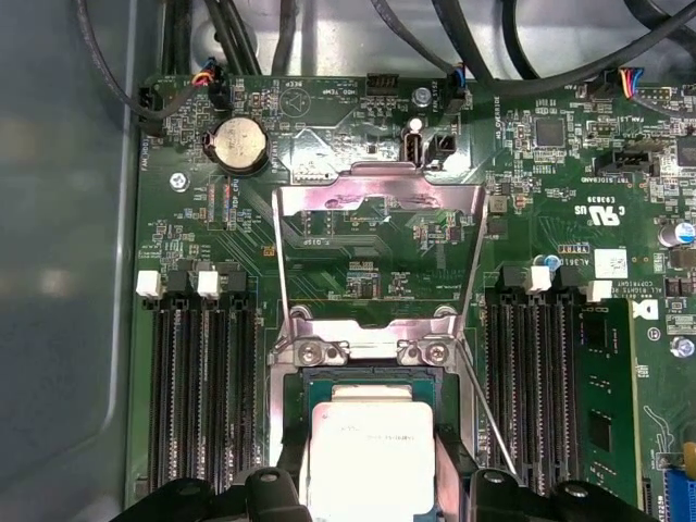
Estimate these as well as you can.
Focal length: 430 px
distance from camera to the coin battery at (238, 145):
163 mm.
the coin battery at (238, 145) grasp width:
21 mm.
